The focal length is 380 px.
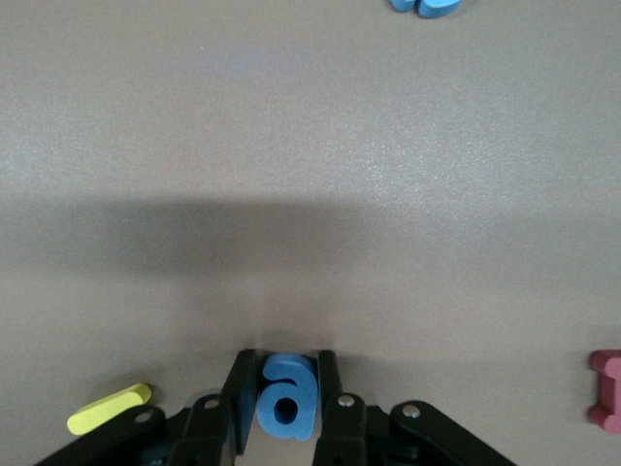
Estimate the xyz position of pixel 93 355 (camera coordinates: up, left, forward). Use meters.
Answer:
(-0.051, 0.092, 0.157)

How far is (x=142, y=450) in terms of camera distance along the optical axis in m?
0.102

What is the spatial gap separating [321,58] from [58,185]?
116 millimetres

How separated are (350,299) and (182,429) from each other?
0.248 feet

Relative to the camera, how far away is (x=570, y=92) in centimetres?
14.4

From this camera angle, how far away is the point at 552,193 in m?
0.148

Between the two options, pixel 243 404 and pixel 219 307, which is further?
pixel 219 307

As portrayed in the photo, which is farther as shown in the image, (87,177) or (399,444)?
(87,177)

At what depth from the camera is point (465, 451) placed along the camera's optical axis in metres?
0.092

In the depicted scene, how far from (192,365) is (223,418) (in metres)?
0.054

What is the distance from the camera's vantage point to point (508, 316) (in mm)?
153

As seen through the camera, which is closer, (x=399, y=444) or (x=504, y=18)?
(x=399, y=444)

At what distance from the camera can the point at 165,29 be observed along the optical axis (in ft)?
0.469

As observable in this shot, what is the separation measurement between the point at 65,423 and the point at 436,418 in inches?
6.06

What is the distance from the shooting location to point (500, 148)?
0.481ft

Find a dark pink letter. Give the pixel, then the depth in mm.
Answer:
(605, 388), 151 mm

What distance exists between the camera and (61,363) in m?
0.157

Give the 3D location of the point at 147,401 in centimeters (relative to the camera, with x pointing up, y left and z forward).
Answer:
(-7.1, 7.0, 15.9)
